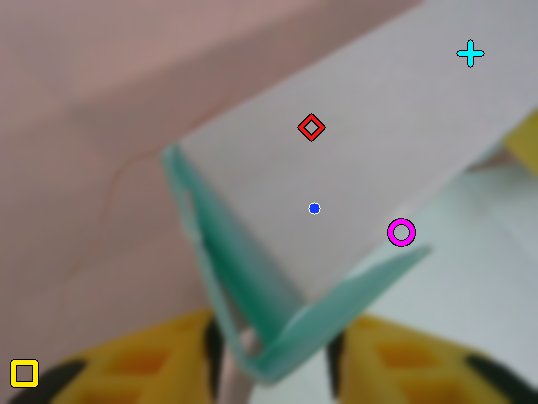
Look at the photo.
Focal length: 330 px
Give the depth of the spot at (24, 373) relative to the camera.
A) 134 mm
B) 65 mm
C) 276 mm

A)

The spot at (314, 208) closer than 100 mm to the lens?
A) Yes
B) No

A)

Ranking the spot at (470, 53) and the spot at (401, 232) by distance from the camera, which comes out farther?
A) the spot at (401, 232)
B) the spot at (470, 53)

A)

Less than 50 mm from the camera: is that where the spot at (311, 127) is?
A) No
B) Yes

A)

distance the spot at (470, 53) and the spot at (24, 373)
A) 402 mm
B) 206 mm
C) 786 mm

B)

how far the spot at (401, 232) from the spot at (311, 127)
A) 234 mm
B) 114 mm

B)

